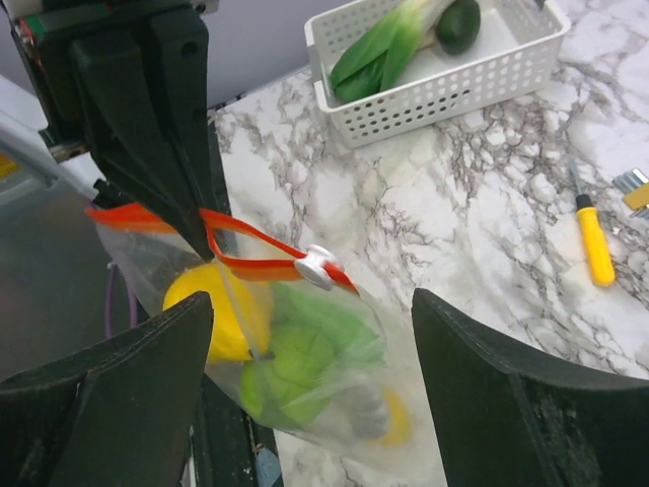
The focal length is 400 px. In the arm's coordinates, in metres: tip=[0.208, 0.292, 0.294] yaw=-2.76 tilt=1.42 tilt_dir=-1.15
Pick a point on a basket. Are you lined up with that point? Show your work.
Basket: at (510, 60)
Spot straight below the gripper: (398, 409)
Error right in the picture ≈ 0.174 m
Error up in the picture ≈ 0.354 m
Picture right, in the arm's axes = (cos(yaw), sin(yaw)) = (cos(-2.76), sin(-2.76)) = (-0.928, -0.372)
Picture up, in the arm's axes = (-sin(yaw), cos(yaw)) = (0.372, -0.928)
Move = error right * picture right + error up * picture up = 0.174 * (-0.928, -0.372) + 0.354 * (0.372, -0.928) = (-0.030, -0.393) m
Target = tip + move = (0.208, 0.292) + (-0.030, -0.393) = (0.178, -0.101) m
Length of the move = sqrt((-0.030)^2 + (-0.393)^2) = 0.394 m
Lined up (within 0.02 m)? 0.394 >= 0.02, so no
